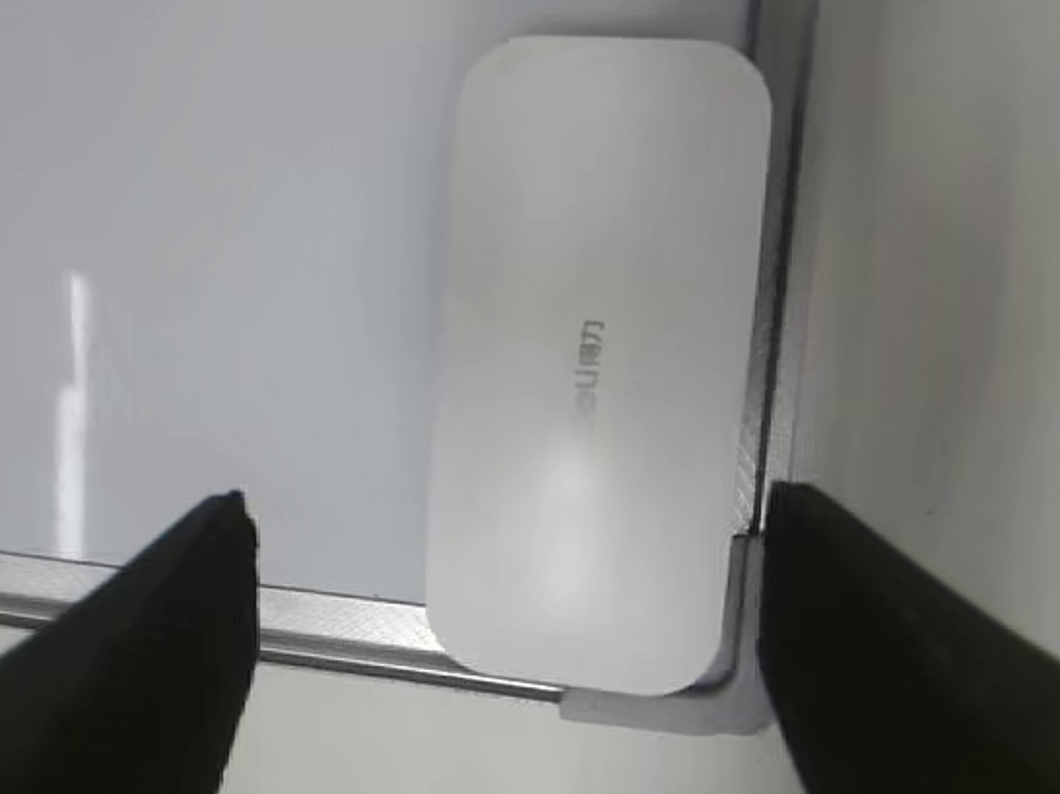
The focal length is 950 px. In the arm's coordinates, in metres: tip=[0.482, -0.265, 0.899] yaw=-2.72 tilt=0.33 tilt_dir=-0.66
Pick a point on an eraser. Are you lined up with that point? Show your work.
Eraser: at (593, 362)
Going straight down, the gripper lands at: (556, 424)
Error right in the image ≈ 0.008 m
Error up in the image ≈ 0.013 m
Image right, in the arm's axes = (cos(yaw), sin(yaw)) = (cos(-2.72), sin(-2.72)) = (-0.912, -0.409)
Image up, in the arm's axes = (-sin(yaw), cos(yaw)) = (0.409, -0.912)
Move = error right * image right + error up * image up = 0.008 * (-0.912, -0.409) + 0.013 * (0.409, -0.912) = (-0.002, -0.015) m
Goal = tip + move = (0.482, -0.265) + (-0.002, -0.015) = (0.480, -0.280) m
Distance to move = sqrt((-0.002)^2 + (-0.015)^2) = 0.015 m
Lined up (within 0.02 m)? 0.015 < 0.02, so yes
